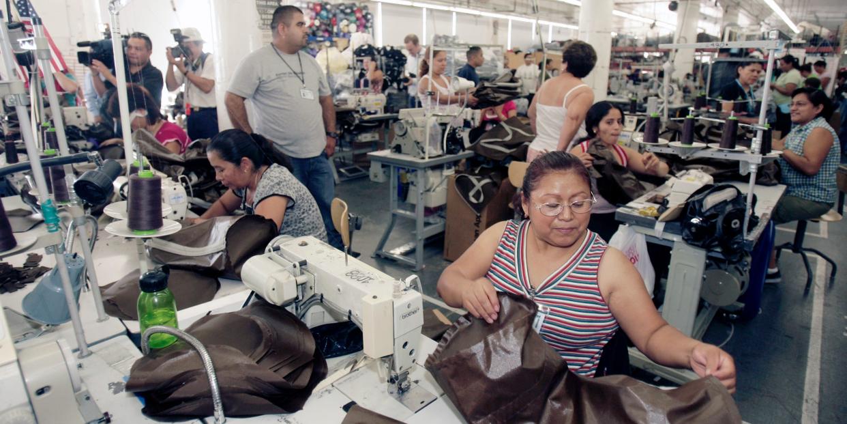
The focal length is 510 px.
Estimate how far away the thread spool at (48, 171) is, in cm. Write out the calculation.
Endpoints: (49, 149), (49, 193)
True span ≈ 15.1 cm
Span in pixels = 193 - 149 = 44 px
Depth = focal length · true span / span in pixels = 510 · 15.1 / 44 = 175.0 cm
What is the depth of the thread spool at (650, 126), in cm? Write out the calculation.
Endpoints: (653, 112), (650, 143)
True span ≈ 16.2 cm
Span in pixels = √((653 - 650)² + (143 - 112)²) = 31 px
Depth = focal length · true span / span in pixels = 510 · 16.2 / 31 = 266.5 cm
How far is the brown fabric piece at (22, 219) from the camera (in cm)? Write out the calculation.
Endpoints: (9, 220), (42, 220)
True span ≈ 15.3 cm
Span in pixels = 42 - 9 = 33 px
Depth = focal length · true span / span in pixels = 510 · 15.3 / 33 = 236.5 cm
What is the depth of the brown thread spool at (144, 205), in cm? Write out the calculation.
Endpoints: (143, 170), (144, 232)
True span ≈ 17.1 cm
Span in pixels = √((144 - 143)² + (232 - 170)²) = 62 px
Depth = focal length · true span / span in pixels = 510 · 17.1 / 62 = 140.7 cm
